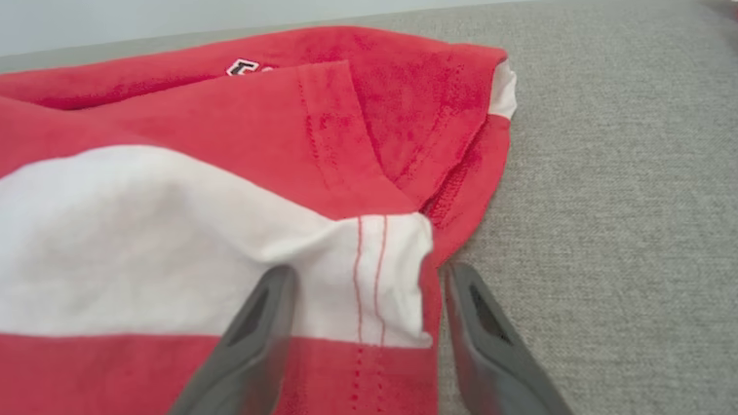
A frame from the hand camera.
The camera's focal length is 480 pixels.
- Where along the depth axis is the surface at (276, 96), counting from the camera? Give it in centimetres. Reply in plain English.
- 17.2 centimetres.
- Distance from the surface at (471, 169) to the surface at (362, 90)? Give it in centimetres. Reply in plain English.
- Estimated: 4.8 centimetres.
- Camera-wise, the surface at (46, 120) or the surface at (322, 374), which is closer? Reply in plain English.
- the surface at (322, 374)
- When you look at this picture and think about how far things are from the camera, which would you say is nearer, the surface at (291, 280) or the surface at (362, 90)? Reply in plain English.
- the surface at (291, 280)
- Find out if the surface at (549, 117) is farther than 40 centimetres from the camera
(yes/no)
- no
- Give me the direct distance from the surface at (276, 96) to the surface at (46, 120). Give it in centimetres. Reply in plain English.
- Roughly 7.0 centimetres.
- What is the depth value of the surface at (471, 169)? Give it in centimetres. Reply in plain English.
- Estimated at 16.2 centimetres.
